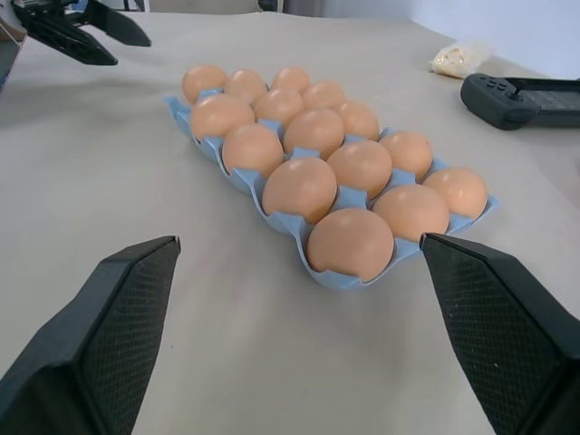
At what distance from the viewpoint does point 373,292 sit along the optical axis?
0.196 meters

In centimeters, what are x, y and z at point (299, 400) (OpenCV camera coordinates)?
(0.6, 7.6, 14.8)

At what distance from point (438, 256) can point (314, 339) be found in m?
0.092

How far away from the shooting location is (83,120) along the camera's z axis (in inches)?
12.39

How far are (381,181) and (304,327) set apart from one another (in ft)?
0.349

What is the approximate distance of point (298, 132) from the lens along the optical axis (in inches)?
10.02

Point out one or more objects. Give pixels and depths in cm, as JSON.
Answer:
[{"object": "filled carton", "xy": [330, 182], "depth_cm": 20.8}]

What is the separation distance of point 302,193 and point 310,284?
0.166 feet

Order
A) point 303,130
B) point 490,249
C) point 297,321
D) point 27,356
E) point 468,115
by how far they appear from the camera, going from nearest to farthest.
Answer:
1. point 27,356
2. point 490,249
3. point 297,321
4. point 303,130
5. point 468,115

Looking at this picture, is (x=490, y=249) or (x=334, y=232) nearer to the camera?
(x=490, y=249)

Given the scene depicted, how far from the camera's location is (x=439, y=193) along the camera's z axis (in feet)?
0.722

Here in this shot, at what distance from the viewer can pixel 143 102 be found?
352 mm

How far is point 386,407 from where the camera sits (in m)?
0.147

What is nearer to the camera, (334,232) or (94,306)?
(94,306)

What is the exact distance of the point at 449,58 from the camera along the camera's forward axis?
0.506m

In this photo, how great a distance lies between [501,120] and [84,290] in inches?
16.83

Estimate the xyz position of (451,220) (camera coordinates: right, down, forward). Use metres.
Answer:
(0.099, 0.002, 0.211)

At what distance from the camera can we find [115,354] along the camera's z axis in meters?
0.064
